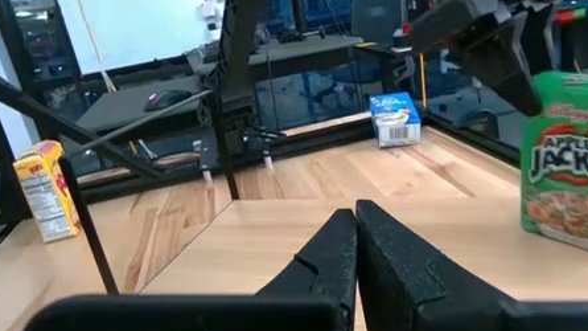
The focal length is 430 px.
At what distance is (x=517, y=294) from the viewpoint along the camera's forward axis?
28.9 centimetres

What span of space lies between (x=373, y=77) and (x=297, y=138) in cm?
244.0

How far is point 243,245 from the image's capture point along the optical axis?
1.383 ft

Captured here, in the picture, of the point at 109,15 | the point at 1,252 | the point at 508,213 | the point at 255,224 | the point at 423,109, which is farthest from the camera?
the point at 109,15

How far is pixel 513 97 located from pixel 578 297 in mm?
144

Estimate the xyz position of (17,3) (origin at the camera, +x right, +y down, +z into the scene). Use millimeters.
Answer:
(-2052, -1207, 3248)

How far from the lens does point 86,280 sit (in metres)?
0.51

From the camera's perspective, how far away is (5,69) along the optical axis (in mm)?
3303

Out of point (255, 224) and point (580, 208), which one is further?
point (255, 224)

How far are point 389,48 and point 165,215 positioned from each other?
91.96 inches

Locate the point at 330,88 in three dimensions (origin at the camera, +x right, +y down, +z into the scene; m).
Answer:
(0.304, -0.626, 3.465)

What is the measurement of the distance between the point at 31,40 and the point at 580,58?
4.43 metres

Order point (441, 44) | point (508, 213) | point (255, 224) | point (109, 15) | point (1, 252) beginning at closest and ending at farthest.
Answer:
1. point (441, 44)
2. point (508, 213)
3. point (255, 224)
4. point (1, 252)
5. point (109, 15)

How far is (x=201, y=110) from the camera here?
71.3 cm

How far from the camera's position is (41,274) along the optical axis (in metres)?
0.54

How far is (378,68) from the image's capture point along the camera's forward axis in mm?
2929

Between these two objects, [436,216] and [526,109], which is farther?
[436,216]

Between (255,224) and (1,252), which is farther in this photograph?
(1,252)

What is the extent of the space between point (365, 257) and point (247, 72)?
62.6 cm

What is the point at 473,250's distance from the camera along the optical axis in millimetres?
344

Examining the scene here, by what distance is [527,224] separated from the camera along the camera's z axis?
1.137 ft

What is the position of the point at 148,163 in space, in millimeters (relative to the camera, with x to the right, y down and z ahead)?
(-247, -4, 752)

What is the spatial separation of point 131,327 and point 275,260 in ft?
1.17
